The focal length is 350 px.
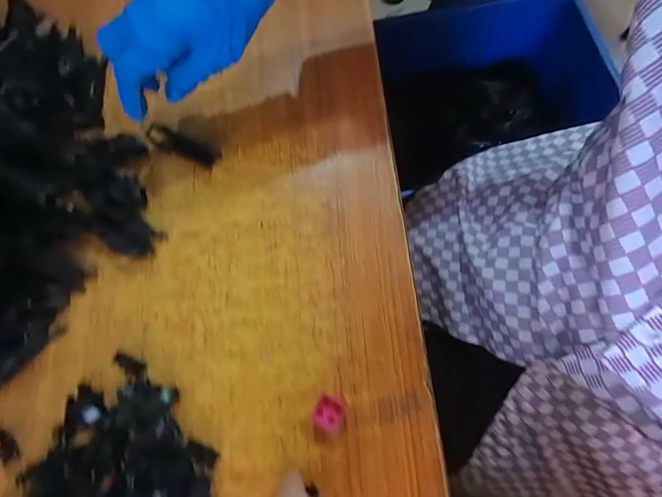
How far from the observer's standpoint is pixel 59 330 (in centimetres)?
29.5

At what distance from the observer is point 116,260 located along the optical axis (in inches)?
12.15

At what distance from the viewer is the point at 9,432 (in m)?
0.27

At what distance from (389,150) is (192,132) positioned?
0.19m

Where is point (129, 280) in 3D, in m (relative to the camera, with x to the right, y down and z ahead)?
(-0.174, 0.028, 0.305)

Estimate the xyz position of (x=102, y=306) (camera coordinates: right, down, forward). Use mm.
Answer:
(-195, 49, 301)

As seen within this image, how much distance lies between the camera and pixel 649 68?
17.9 cm

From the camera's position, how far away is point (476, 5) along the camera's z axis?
0.75 m

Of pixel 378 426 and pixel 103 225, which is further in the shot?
pixel 103 225

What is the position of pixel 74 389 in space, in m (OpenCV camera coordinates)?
(-0.201, 0.111, 0.278)

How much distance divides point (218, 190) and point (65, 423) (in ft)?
0.71

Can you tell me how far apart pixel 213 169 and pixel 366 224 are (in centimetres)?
15.3

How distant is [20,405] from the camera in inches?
10.91

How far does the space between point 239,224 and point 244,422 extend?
0.16 meters

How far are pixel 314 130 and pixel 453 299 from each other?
0.754 ft

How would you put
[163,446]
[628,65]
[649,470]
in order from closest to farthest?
[628,65] → [163,446] → [649,470]

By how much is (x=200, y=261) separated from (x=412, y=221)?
9.42 inches

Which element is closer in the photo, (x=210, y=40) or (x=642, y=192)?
(x=642, y=192)

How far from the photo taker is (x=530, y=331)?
12.06 inches

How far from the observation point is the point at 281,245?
12.36 inches

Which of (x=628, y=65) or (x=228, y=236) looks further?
(x=228, y=236)

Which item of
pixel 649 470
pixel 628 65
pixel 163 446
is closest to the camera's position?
pixel 628 65

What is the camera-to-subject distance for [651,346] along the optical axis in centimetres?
20.7
